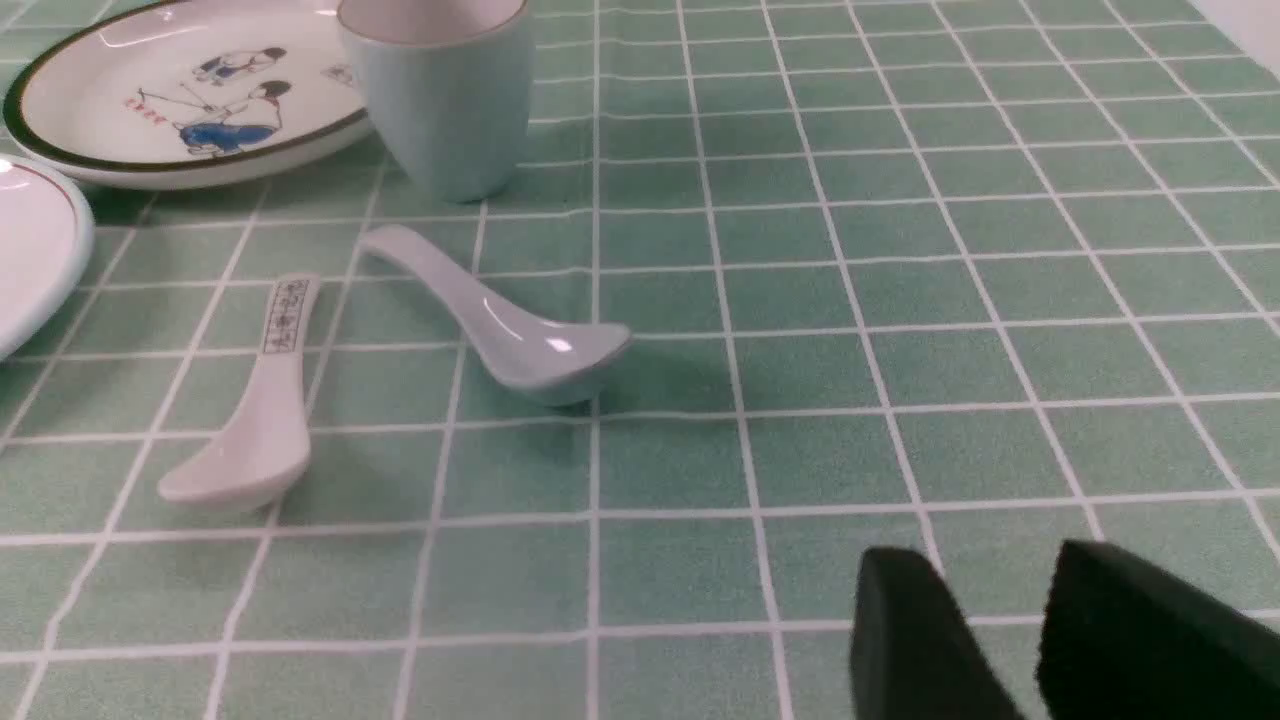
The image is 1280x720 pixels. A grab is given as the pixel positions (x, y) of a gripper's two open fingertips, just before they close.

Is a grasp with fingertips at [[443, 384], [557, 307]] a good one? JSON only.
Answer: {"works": true}

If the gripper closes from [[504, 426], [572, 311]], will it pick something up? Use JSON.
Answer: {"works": true}

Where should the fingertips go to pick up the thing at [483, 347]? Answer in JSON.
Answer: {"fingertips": [[431, 361], [527, 298]]}

